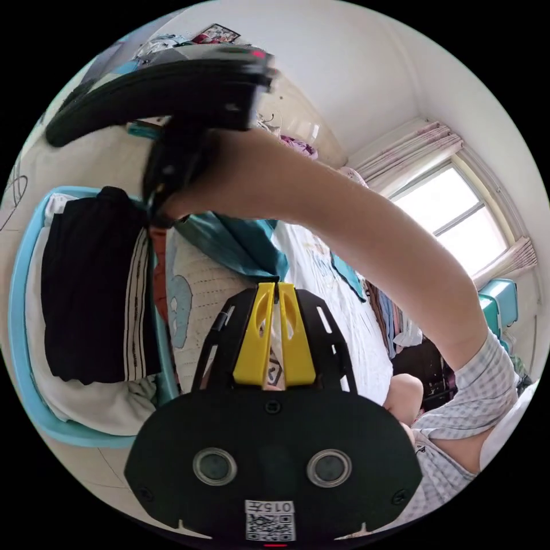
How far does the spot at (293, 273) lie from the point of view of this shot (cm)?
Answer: 28.3 cm.
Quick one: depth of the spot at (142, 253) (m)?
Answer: 0.301 m.
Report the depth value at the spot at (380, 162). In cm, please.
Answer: 168.3 cm.
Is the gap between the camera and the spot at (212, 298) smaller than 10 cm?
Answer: No.
